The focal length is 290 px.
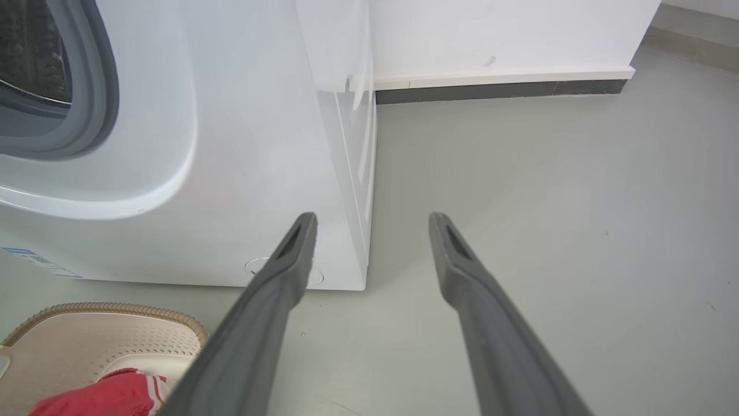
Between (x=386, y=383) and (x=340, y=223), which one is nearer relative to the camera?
(x=340, y=223)

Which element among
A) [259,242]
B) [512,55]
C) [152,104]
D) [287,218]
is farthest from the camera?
[512,55]

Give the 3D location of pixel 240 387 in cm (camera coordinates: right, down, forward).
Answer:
(-2.5, 3.6, 5.5)

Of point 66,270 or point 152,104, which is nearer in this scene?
point 152,104

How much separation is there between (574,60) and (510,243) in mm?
557

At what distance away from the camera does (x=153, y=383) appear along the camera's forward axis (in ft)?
1.178

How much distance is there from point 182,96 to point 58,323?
0.389 metres

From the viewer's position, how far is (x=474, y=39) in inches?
27.65

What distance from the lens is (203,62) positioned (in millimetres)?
176

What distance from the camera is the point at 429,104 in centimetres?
82.8

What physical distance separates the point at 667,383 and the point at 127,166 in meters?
0.722

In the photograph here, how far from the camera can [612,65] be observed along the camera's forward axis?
0.717 metres

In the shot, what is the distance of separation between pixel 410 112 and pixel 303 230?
0.782 metres

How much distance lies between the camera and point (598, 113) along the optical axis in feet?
2.397

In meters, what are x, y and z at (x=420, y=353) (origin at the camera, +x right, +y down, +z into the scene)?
(0.079, 0.220, 0.419)

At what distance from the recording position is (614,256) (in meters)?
0.485

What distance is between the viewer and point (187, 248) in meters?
0.379

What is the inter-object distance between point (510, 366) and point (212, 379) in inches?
2.41

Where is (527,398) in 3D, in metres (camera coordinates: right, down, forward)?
(0.031, 0.037, 0.054)

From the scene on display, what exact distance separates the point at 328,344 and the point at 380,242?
0.662ft

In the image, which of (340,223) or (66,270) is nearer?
(340,223)

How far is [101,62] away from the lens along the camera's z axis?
19.8 cm

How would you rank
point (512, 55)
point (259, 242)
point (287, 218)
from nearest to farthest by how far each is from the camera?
point (287, 218), point (259, 242), point (512, 55)
